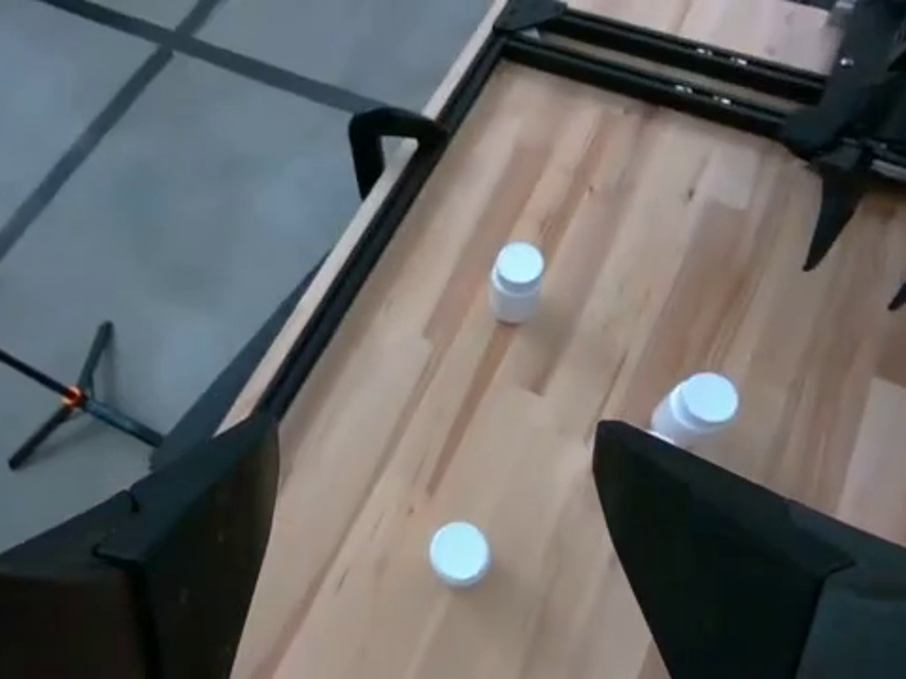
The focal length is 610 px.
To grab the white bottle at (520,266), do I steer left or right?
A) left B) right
B

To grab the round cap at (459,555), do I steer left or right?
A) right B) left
A

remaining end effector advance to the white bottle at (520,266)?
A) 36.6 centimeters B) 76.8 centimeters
A

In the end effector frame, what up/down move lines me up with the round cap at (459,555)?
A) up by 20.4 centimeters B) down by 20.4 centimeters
B

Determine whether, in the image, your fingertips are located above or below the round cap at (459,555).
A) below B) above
B

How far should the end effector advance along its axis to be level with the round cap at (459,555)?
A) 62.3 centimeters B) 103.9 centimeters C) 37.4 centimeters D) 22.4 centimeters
D

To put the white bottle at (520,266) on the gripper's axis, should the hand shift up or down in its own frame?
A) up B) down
B

